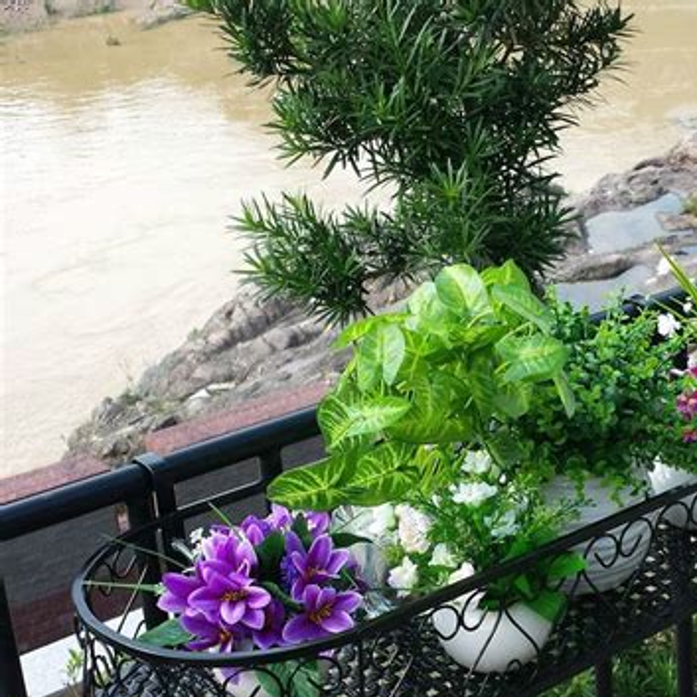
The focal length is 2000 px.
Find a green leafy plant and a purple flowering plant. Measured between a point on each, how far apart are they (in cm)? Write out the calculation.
Green leafy plant: pixel (429, 386), depth ≈ 176.6 cm
Purple flowering plant: pixel (261, 589), depth ≈ 167.4 cm
Offset in the image plane ≈ 22.2 cm
Depth offset = 176.6 - 167.4 = 9.2 cm
Distance = √(offset in the image plane² + depth offset²) = √(22.2² + 9.2²) = 24.0 cm
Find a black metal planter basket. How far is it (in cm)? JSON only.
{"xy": [447, 630], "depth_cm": 182.6}
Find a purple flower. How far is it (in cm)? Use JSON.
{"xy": [230, 599], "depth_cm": 167.8}
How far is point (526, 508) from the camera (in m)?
1.839
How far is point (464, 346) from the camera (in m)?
1.785
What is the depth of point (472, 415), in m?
1.810
